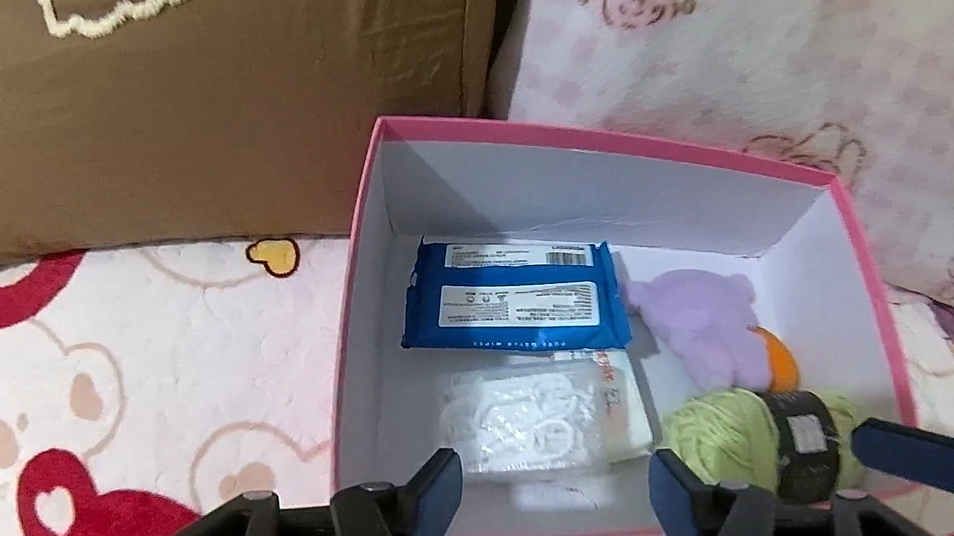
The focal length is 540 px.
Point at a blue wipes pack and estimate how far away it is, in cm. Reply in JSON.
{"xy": [510, 297], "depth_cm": 31.5}
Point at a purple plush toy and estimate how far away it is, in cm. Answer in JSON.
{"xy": [696, 310], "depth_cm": 32.9}
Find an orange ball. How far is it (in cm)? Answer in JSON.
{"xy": [785, 372], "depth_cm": 32.1}
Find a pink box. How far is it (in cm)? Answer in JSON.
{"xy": [672, 205], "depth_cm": 34.2}
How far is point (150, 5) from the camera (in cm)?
17.9
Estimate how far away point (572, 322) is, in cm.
30.8
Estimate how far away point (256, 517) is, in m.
0.080
